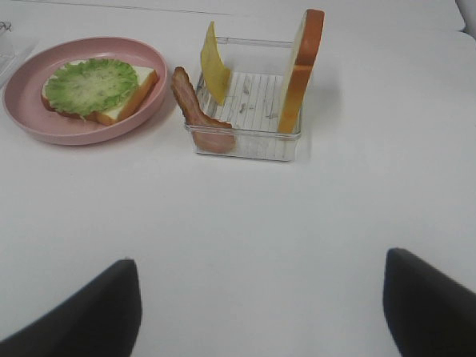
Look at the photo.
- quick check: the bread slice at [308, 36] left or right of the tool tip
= right
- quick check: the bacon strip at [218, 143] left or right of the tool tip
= left
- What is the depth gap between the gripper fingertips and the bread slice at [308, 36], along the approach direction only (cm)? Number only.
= 32.4
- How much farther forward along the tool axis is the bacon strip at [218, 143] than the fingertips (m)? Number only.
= 0.346
